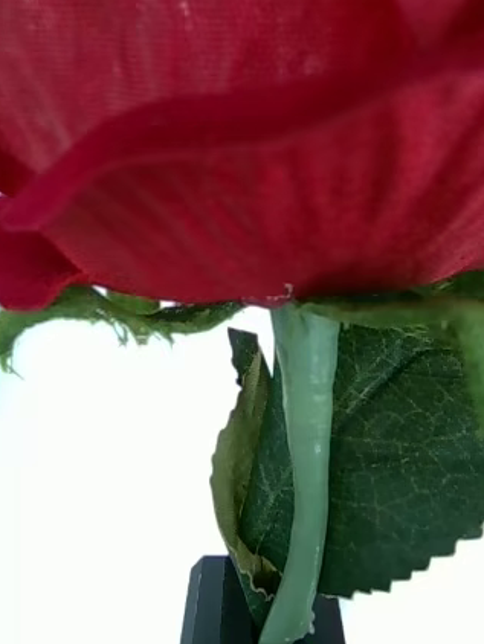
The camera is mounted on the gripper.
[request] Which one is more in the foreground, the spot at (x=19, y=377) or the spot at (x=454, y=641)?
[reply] The spot at (x=19, y=377) is closer.
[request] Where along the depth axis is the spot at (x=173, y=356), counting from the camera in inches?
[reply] 10.7 inches, roughly.
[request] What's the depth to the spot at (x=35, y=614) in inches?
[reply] Around 11.6 inches.
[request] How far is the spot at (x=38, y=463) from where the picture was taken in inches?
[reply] Somewhere near 10.8 inches.
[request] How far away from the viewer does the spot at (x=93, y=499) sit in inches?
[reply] Maybe 11.2 inches.
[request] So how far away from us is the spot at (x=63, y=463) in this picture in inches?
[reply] I'd say 10.9 inches.
